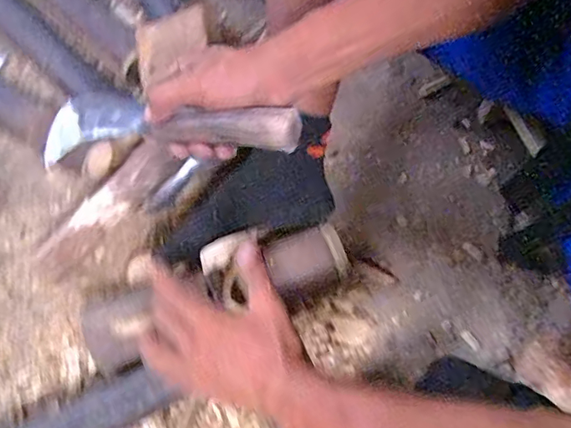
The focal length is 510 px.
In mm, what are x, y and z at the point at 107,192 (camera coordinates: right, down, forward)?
(-206, -25, 588)

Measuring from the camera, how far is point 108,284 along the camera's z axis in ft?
2.073

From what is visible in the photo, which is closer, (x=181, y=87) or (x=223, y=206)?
(x=181, y=87)

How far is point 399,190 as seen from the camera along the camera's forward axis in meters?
0.672

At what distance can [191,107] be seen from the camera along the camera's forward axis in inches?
16.57

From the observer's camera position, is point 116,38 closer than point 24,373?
No

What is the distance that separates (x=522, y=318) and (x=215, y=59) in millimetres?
456

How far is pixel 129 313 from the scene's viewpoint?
56.4 centimetres

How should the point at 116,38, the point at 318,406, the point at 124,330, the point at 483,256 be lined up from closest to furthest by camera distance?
the point at 318,406
the point at 124,330
the point at 483,256
the point at 116,38

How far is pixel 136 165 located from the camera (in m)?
0.579

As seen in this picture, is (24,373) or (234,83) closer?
(234,83)

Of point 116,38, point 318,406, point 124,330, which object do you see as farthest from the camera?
point 116,38

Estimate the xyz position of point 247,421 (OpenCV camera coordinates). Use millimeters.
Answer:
(-44, 239, 585)

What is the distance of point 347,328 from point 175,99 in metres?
0.346

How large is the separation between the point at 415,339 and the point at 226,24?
512 millimetres

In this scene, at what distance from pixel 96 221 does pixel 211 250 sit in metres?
0.144

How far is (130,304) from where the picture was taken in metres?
0.579

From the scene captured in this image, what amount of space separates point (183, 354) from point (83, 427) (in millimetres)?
186

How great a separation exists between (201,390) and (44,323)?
0.904ft

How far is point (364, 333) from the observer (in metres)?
0.614

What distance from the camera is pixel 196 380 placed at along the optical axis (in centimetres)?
45.0

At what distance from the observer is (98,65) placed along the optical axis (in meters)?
0.733

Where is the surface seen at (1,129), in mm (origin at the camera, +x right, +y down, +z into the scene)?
(-381, -114, 683)
